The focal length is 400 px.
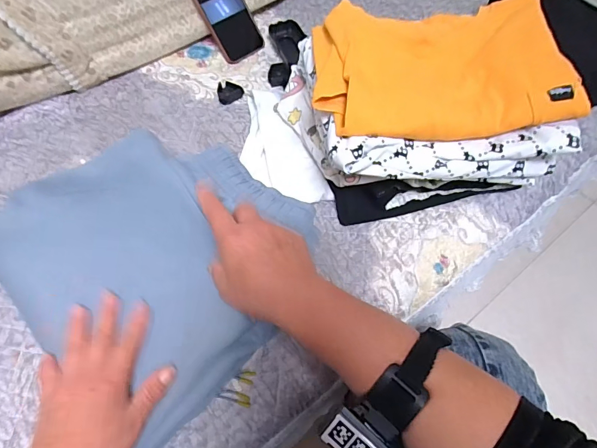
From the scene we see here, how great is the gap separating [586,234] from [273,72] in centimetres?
73.2

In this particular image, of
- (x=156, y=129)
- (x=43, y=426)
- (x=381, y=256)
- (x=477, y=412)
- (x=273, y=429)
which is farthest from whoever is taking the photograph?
(x=156, y=129)

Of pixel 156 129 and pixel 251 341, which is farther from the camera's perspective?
pixel 156 129

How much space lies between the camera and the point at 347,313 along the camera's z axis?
317 millimetres

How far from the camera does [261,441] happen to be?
413 millimetres

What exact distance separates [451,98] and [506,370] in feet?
0.916

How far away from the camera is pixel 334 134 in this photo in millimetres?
426

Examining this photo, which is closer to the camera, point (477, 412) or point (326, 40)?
point (477, 412)

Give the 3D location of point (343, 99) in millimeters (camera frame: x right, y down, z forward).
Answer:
(49, -132, 420)

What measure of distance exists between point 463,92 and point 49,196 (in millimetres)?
476

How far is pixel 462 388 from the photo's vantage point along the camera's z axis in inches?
10.94

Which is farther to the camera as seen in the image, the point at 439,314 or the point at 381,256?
the point at 439,314

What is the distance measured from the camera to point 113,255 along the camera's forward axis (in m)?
0.431

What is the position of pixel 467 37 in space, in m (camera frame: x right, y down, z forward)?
(0.206, -0.226, 0.475)

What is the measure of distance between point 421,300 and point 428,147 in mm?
177

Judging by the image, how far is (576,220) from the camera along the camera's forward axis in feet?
2.801

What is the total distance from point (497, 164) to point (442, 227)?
0.098 m

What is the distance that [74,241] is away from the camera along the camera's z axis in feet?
1.425

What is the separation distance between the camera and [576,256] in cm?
82.0

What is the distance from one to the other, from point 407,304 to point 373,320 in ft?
0.520

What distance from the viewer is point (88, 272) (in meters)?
0.428

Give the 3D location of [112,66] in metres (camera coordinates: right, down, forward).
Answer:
(-0.283, -0.240, 0.615)

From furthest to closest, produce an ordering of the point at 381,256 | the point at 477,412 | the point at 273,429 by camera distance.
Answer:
the point at 381,256, the point at 273,429, the point at 477,412
